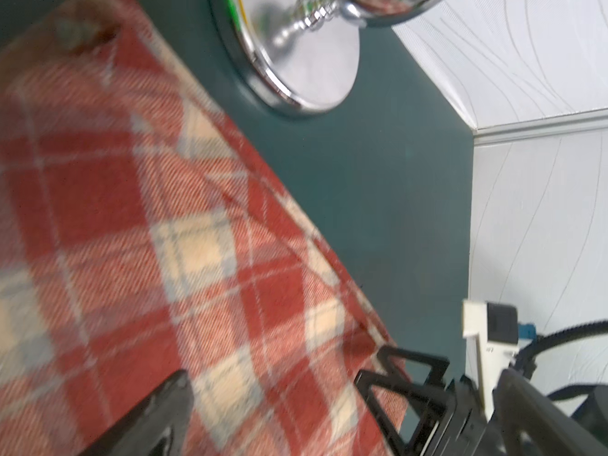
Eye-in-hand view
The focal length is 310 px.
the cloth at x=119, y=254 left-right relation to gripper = left
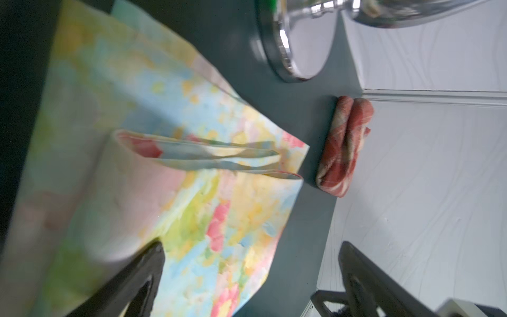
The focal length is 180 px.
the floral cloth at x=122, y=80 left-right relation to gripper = left
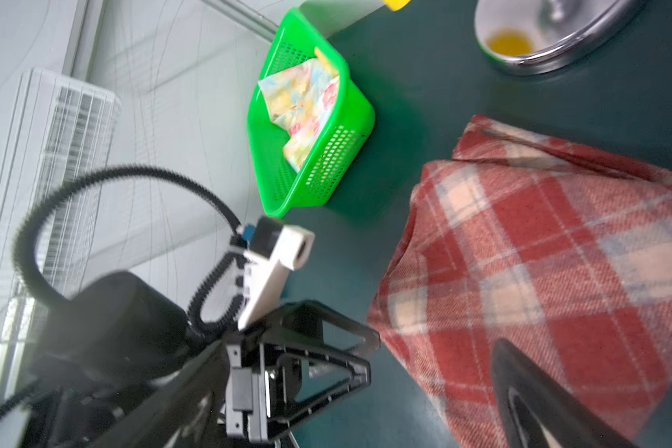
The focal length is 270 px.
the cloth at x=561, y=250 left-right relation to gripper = right
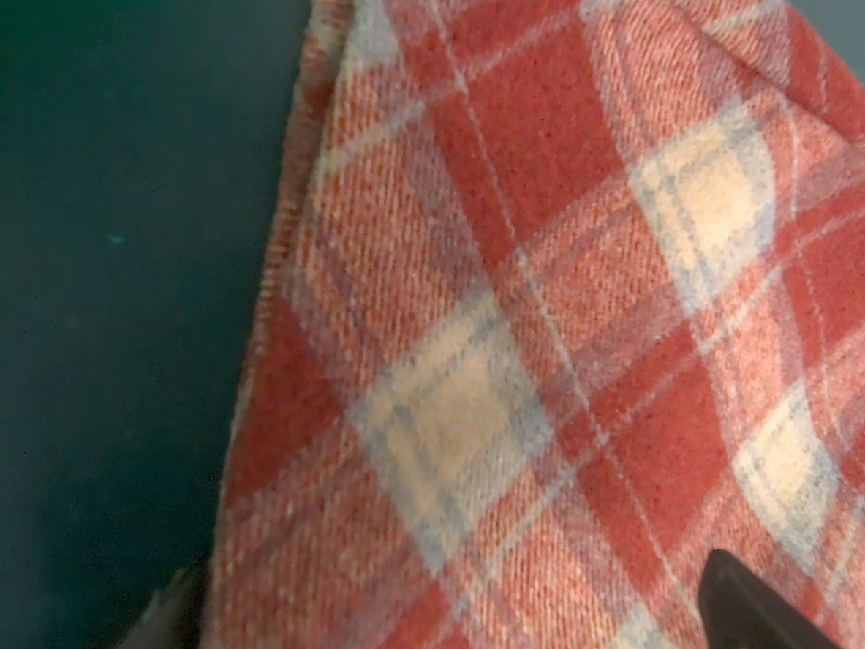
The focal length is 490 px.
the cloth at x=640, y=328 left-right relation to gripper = right
